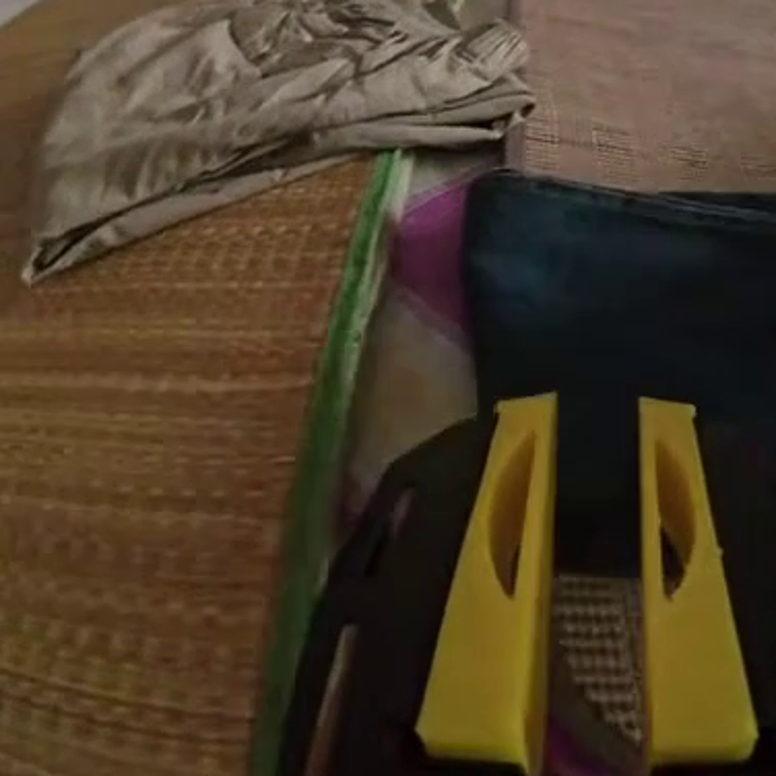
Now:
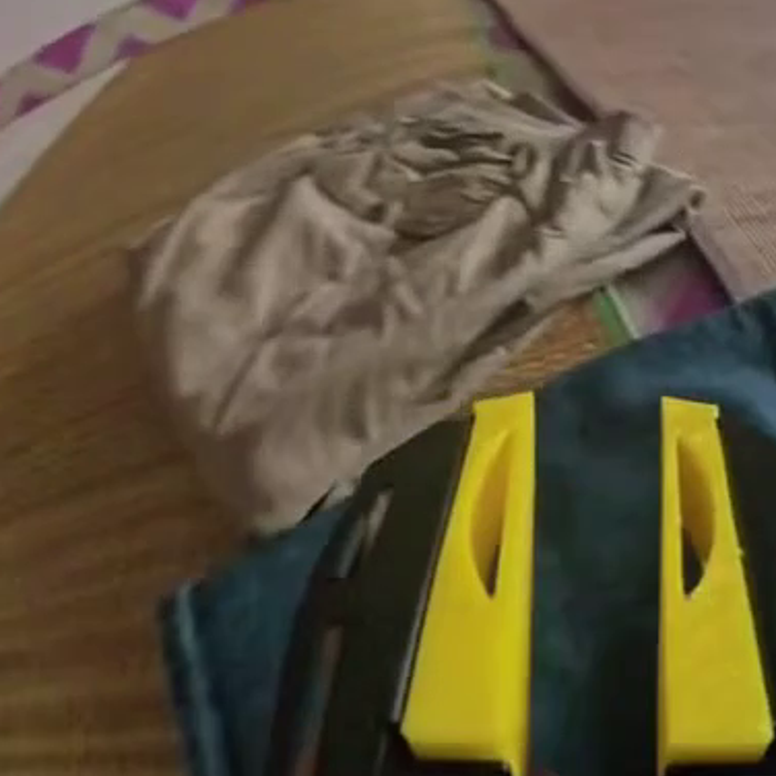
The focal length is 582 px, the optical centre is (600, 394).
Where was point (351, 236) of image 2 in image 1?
[229, 68]
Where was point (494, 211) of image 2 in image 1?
[327, 65]
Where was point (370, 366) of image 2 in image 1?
[155, 143]
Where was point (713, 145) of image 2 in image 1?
[595, 86]
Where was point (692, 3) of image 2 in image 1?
out of view
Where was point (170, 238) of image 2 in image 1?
[104, 41]
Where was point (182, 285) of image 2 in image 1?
[91, 74]
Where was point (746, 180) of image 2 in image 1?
[600, 116]
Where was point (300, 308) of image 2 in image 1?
[156, 105]
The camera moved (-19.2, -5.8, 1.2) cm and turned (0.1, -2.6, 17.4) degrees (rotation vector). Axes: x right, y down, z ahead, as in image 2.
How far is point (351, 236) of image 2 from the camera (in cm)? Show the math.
Match in image 1: (229, 68)
Lens distortion: too large to triangulate
Estimated depth ≈ 41.1 cm
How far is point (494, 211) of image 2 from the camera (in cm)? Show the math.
Match in image 1: (327, 65)
Lens distortion: too large to triangulate
Estimated depth ≈ 38.4 cm
